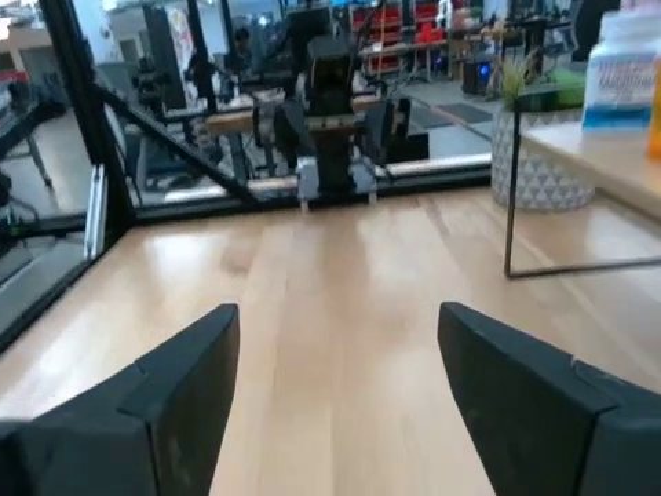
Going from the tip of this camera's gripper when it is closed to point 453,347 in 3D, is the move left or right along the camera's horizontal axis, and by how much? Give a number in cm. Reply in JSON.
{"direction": "right", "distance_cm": 2.5}

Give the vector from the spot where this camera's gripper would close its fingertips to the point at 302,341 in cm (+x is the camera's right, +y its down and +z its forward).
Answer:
(-3.0, 6.3, 28.3)

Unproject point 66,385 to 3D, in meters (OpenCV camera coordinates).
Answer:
(-0.228, 0.119, 0.372)

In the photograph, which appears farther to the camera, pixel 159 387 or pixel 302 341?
pixel 302 341

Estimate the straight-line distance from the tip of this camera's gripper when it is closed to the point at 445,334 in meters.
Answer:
0.024

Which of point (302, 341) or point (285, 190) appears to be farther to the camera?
point (285, 190)

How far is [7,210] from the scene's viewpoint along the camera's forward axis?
73.9cm

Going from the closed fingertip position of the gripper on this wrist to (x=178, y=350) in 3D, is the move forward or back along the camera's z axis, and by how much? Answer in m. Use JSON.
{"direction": "back", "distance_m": 0.032}

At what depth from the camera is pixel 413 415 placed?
0.298 meters

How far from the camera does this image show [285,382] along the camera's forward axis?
1.125 ft

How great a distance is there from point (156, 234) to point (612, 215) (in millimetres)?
640

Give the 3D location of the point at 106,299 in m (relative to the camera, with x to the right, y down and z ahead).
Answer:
(-0.265, 0.061, 0.514)

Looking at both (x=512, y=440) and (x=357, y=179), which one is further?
(x=357, y=179)

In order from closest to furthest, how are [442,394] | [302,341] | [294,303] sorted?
1. [442,394]
2. [302,341]
3. [294,303]

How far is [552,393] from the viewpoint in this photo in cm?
7.2

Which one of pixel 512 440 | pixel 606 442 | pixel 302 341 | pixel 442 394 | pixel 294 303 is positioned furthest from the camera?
pixel 294 303

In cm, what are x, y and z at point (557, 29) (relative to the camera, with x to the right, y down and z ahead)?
(189.7, -183.2, 383.1)

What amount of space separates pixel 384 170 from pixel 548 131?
37.1cm

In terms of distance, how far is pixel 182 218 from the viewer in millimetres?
733

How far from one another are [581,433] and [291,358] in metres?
0.318

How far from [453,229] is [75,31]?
600 millimetres

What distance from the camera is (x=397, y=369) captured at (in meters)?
0.344

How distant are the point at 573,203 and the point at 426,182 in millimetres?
210

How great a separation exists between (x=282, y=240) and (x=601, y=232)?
38.7 cm

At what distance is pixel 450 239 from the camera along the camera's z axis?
560 millimetres

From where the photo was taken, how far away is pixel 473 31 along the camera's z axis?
4.085 meters

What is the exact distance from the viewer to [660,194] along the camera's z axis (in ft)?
0.762
